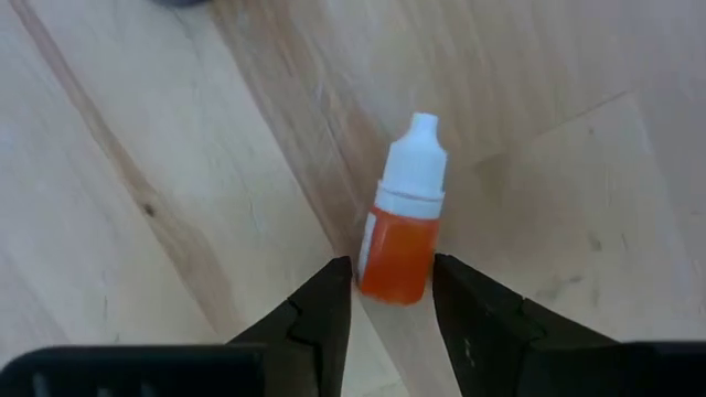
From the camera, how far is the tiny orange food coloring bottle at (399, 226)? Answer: Its depth is about 9.5 cm.
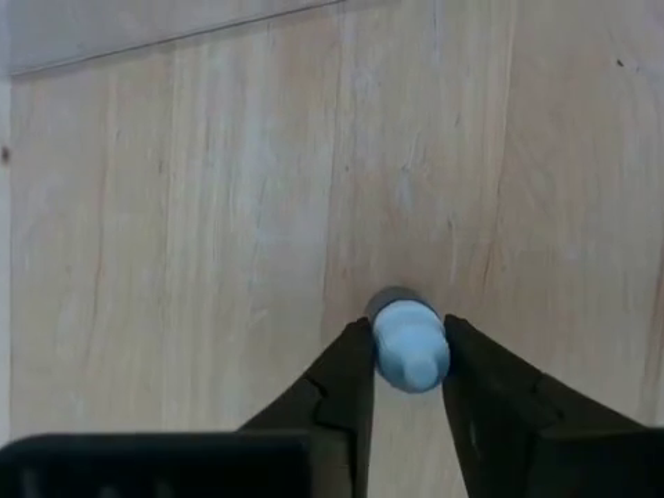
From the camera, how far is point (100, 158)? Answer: Its depth is about 13.4 cm.
